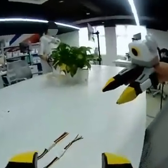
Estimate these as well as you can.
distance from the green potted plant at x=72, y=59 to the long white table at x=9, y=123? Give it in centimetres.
Roughly 60 cm.
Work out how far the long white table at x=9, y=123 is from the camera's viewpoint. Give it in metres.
Estimated at 0.37 m.
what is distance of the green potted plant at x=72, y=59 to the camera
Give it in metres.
Close to 0.81 m.
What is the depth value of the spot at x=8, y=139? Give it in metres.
Around 0.28 m.
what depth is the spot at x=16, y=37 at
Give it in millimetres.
It's 4606 mm away.
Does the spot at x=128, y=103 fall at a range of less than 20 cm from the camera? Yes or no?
no
